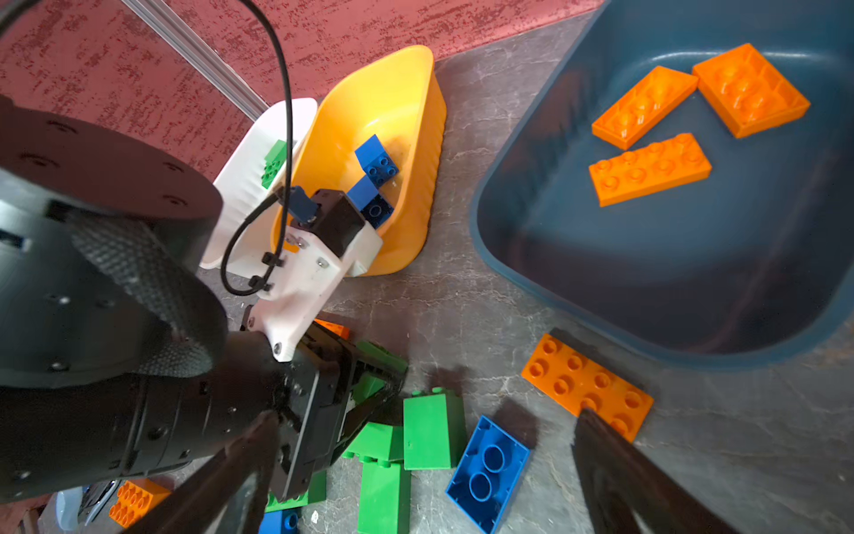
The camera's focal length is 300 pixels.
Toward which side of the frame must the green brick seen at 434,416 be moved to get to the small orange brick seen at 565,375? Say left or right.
right
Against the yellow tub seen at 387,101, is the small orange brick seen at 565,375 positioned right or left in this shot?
right
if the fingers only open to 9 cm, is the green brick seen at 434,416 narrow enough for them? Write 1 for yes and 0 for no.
1
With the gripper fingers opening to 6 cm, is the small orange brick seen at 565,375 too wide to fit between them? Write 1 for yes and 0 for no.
0
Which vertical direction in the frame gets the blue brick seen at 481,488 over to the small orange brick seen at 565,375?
up
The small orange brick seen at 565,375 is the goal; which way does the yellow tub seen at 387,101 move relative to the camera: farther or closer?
closer
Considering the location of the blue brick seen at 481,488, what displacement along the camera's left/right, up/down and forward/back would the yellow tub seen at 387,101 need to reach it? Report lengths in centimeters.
8.0 to the right, 31.5 down and 21.4 back
